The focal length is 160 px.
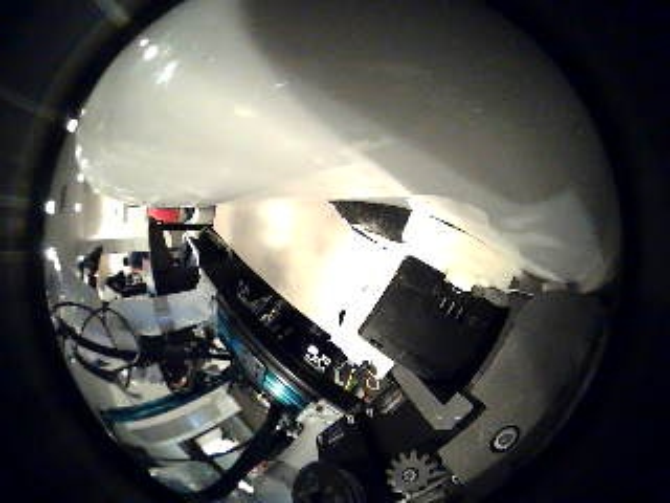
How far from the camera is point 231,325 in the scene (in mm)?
317

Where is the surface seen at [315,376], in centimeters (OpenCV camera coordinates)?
(-3.6, 24.1, 24.5)

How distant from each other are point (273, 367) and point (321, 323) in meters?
0.15

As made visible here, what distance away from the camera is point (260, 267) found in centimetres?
32.8

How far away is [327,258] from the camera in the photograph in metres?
0.25

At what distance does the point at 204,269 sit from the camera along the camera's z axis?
15.14 inches

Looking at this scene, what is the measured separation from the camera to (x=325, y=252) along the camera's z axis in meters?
0.25

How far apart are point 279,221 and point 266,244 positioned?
0.193ft

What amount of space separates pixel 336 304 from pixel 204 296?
37.6cm

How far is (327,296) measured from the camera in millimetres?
251

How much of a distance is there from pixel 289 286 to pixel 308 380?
0.18 m

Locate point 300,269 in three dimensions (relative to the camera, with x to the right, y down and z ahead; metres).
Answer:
(-0.060, 0.038, 0.275)

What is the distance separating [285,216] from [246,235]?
0.460 feet

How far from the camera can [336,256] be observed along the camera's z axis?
24.2 cm

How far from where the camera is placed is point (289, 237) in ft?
0.93

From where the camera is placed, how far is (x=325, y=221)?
24.8cm

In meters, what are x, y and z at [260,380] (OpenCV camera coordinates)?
(-0.176, 0.316, 0.284)

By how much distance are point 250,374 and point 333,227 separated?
415 mm
